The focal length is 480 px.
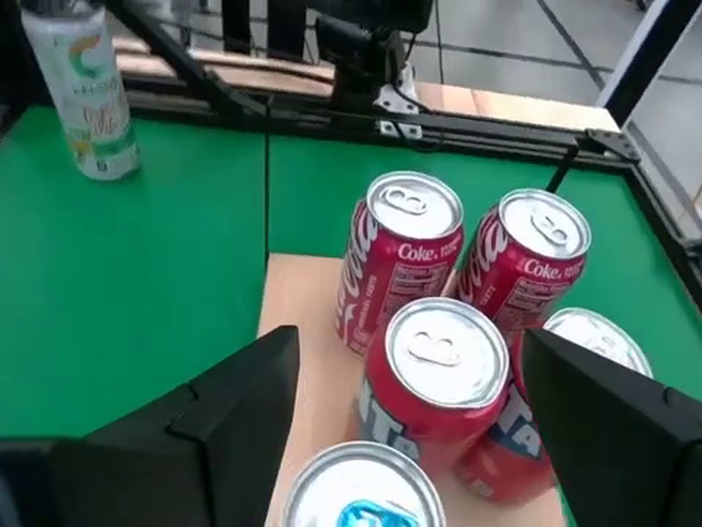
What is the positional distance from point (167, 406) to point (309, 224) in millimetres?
406

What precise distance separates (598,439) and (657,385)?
0.042 ft

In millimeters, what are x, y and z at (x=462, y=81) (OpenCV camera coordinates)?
(579, -940, 2434)

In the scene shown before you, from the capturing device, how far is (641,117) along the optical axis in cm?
249.1

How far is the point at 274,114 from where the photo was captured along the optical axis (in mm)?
550

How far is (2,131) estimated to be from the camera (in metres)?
0.493

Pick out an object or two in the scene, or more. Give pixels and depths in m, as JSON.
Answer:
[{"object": "red Fanta can", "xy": [439, 384], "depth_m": 0.191}]

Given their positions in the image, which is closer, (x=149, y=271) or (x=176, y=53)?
(x=149, y=271)

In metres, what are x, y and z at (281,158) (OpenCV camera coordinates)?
(-0.076, -0.115, 0.529)

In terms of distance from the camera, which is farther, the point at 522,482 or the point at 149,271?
the point at 149,271

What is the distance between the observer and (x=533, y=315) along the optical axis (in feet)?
0.898

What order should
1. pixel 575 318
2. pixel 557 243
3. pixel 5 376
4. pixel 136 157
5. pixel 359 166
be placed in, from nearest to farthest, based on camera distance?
pixel 575 318 < pixel 557 243 < pixel 5 376 < pixel 136 157 < pixel 359 166

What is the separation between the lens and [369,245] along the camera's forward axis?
0.256 metres

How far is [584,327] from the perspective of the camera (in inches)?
8.51

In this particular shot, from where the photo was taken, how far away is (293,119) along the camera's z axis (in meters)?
0.551

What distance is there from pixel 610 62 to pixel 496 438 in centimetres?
333.9

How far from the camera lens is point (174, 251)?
42.7 centimetres

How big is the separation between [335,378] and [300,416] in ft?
0.114
